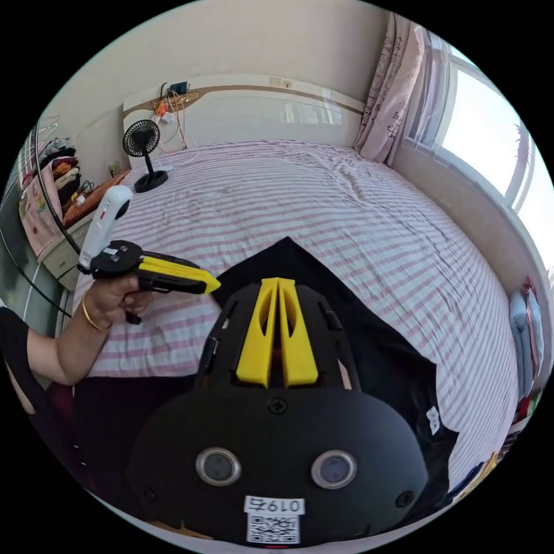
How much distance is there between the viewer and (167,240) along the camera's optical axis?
321mm

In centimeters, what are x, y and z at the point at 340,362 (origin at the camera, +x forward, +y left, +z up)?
(6.3, -2.7, -3.6)

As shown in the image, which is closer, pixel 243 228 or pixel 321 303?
pixel 321 303

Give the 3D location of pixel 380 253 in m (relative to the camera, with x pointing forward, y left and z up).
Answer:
(0.356, -0.252, 0.071)

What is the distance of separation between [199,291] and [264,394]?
0.213 meters

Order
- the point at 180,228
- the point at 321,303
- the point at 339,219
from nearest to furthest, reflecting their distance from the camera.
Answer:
the point at 321,303 < the point at 180,228 < the point at 339,219

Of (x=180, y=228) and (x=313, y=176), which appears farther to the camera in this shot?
(x=313, y=176)

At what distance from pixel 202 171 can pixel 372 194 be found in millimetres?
729

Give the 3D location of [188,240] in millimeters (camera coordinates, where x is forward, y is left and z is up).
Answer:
(324, 205, 93)

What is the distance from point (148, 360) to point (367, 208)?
70.4cm

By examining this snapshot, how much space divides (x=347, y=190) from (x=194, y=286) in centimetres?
64.2

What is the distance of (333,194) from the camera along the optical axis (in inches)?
19.92

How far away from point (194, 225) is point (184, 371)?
0.319 meters

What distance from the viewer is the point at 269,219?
15.12 inches

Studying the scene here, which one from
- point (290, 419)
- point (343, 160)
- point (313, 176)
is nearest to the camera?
point (290, 419)

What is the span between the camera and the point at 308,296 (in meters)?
0.098

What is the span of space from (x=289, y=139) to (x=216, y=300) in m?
1.229

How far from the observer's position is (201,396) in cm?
4.5

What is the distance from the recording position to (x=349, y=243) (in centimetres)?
36.2

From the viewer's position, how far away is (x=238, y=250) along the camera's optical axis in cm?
32.2

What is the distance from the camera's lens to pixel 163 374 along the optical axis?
18.0 cm

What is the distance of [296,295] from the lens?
0.099 m
